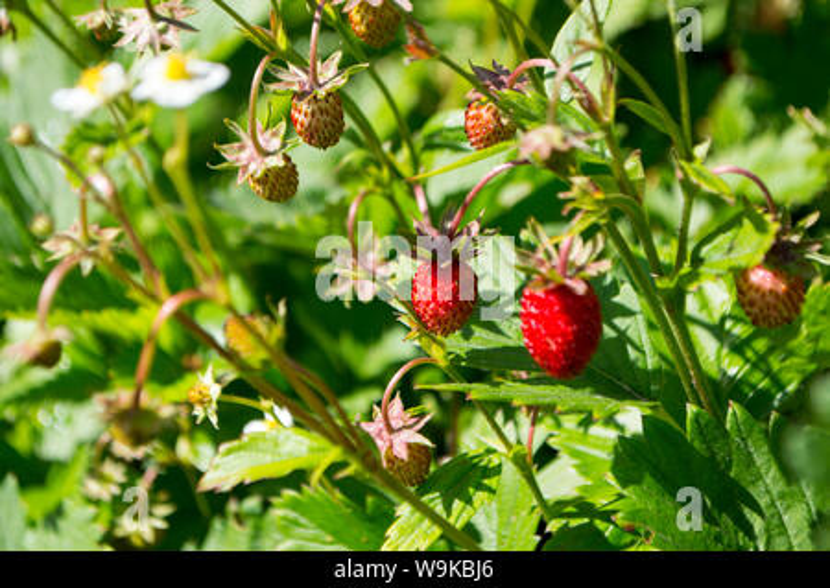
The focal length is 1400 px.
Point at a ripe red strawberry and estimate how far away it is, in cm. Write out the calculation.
Pixel: (561, 327)
Opposite edges: (550, 282), (572, 376)
Apparent size = √((572 - 550)² + (376 - 282)²) = 97 px
Physical size ≈ 1.5 cm
Distance = focal length × physical size / apparent size = 1400 × 1.5 / 97 = 21.6 cm
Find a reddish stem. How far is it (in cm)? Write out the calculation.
Pixel: (480, 188)
Opposite edges: (449, 235), (517, 159)
Apparent size = √((517 - 449)² + (235 - 159)²) = 102 px
Physical size ≈ 1.7 cm
Distance = focal length × physical size / apparent size = 1400 × 1.7 / 102 = 23.3 cm
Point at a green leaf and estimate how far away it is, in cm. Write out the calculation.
Pixel: (768, 487)
Opposite edges: (731, 406), (795, 548)
Apparent size = √((795 - 731)² + (548 - 406)²) = 156 px
Physical size ≈ 2.7 cm
Distance = focal length × physical size / apparent size = 1400 × 2.7 / 156 = 24.2 cm
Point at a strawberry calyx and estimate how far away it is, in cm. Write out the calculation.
Pixel: (307, 80)
Opposite edges: (266, 85), (367, 65)
Apparent size = √((367 - 266)² + (85 - 65)²) = 103 px
Physical size ≈ 1.9 cm
Distance = focal length × physical size / apparent size = 1400 × 1.9 / 103 = 25.8 cm
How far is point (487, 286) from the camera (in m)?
0.266
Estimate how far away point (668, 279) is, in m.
0.228
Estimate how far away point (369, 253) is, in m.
0.249
